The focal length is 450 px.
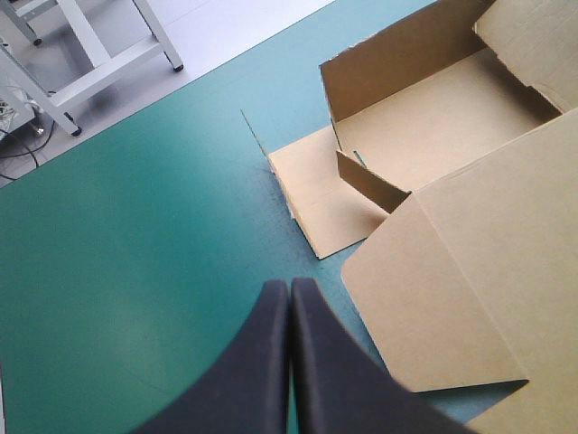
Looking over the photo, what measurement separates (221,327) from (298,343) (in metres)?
0.429

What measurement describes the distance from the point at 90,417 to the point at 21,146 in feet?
6.812

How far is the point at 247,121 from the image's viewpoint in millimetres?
662

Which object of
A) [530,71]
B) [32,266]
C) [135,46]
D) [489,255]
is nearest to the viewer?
[489,255]

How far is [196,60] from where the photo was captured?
7.273ft

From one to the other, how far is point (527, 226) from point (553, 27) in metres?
0.252

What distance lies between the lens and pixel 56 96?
81.14 inches

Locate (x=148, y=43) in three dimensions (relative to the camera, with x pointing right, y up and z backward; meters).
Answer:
(-0.632, 0.697, -2.077)

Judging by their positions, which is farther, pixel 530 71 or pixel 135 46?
pixel 135 46

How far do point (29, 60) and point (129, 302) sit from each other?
8.463ft

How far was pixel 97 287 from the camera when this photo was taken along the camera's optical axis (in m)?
0.572

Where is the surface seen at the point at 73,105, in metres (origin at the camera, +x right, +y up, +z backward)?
(-0.965, 0.408, -2.053)

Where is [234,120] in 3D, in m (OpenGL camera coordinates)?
(-0.077, 0.111, -0.671)

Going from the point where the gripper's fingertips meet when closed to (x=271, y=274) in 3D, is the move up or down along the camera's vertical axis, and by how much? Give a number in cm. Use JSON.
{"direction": "down", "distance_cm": 6.1}

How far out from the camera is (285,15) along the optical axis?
2205mm

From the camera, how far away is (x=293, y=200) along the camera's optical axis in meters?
0.561

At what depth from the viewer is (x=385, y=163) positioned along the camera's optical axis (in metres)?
0.553

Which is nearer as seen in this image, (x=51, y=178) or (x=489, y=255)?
(x=489, y=255)

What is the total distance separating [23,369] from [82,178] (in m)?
0.280

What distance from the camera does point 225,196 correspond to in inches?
23.50

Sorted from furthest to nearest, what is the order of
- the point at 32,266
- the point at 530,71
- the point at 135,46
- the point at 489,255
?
the point at 135,46 > the point at 32,266 > the point at 530,71 > the point at 489,255

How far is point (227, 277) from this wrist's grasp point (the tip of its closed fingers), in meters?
0.421

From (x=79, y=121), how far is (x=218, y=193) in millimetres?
1876

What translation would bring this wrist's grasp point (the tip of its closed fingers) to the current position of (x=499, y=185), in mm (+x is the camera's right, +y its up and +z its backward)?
(157, 38, -213)

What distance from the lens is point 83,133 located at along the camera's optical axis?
2.145 m

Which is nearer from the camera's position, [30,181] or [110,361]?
[110,361]

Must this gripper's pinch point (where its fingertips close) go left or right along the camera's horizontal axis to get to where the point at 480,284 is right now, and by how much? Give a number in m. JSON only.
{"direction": "right", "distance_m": 0.142}
